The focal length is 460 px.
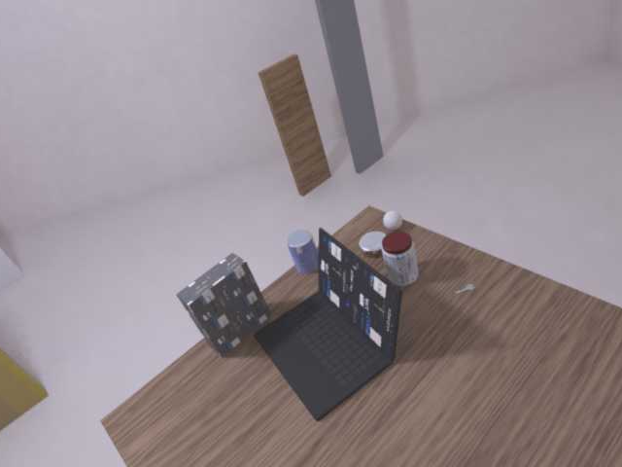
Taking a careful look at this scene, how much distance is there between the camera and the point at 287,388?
1049 mm

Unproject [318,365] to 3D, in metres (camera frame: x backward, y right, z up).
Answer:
(-1.060, 0.017, -0.302)

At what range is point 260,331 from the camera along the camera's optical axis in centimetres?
118.8

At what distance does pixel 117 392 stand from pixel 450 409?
190.0 centimetres

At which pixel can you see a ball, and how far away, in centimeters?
(393, 220), 133.5 centimeters

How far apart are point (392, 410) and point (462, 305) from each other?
31.4 centimetres

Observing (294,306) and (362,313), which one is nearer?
(362,313)

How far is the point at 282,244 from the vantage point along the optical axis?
2862 millimetres

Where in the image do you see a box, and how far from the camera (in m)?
[225, 304], 1.122 m

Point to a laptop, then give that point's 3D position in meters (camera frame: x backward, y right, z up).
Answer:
(335, 331), at (-1.122, 0.060, -0.238)

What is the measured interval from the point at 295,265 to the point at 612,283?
5.132 feet

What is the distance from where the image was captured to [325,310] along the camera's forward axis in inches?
46.55

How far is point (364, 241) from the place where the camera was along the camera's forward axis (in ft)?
4.306

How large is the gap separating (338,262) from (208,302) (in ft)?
1.037

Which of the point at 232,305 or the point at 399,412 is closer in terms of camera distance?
the point at 399,412

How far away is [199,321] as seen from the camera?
1.088 meters

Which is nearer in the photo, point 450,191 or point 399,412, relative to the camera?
point 399,412

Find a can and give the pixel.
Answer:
[303,251]

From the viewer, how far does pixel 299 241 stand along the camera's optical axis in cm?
126.8

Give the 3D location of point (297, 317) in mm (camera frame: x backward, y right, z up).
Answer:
(-1190, -33, -216)

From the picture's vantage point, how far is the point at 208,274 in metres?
1.118
